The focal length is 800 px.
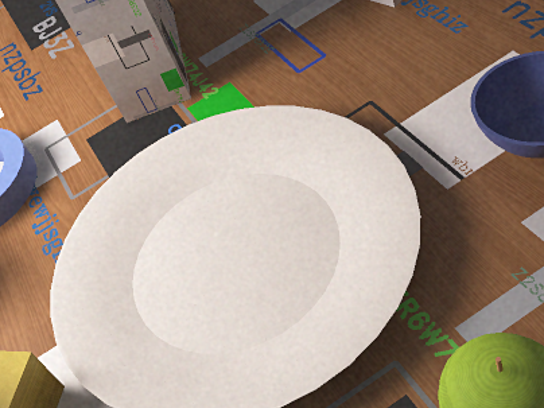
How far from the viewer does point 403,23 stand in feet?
2.22

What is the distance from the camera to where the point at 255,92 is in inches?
26.62

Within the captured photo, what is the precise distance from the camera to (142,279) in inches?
22.57

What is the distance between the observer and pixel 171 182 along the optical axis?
62.1 centimetres

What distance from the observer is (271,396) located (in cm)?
46.9
